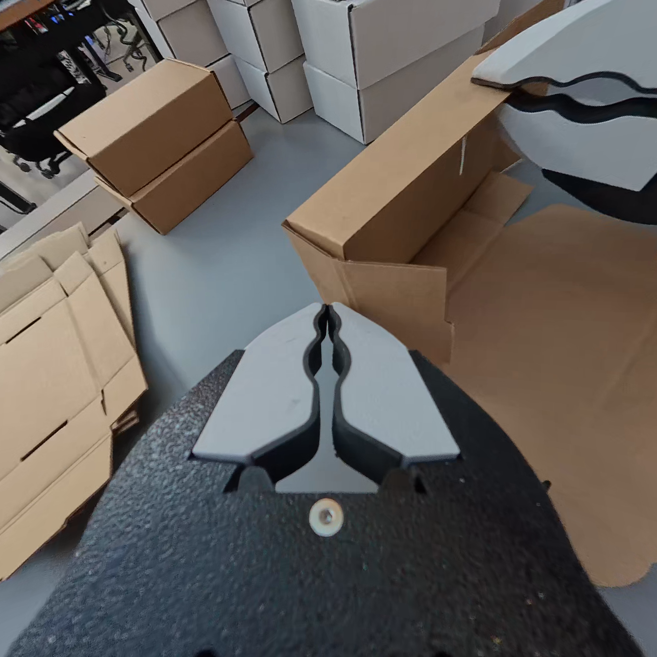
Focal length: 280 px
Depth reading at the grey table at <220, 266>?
Approximately 272 mm.
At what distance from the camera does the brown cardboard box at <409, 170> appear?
Approximately 121 mm.
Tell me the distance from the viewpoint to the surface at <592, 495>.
Approximately 137 mm.
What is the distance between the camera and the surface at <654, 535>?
Approximately 126 mm.
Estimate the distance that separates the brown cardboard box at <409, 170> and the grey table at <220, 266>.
Approximately 207 mm.
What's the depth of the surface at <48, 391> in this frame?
Approximately 233 mm.
